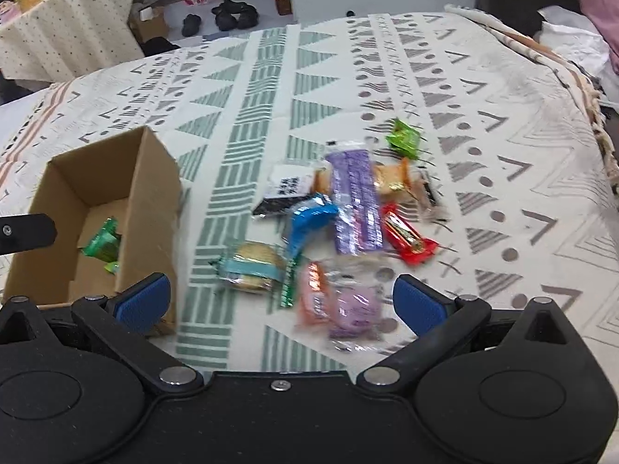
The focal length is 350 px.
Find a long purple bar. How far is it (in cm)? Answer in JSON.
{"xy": [355, 202], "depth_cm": 30.4}
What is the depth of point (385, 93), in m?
0.468
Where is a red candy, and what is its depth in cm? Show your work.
Pixel: (406, 237)
Edge pixels: (392, 247), (412, 226)
Apparent size = √((412 - 392)² + (247 - 226)²) = 29 px
Actual size ≈ 2.6 cm
Depth = focal length × actual size / apparent size = 350 × 2.6 / 29 = 31.4 cm
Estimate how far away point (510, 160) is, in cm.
33.7
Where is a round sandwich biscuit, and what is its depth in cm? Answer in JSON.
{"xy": [255, 267], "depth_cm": 30.1}
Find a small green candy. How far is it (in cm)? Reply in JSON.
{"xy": [404, 137], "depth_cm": 37.1}
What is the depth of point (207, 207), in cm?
39.0
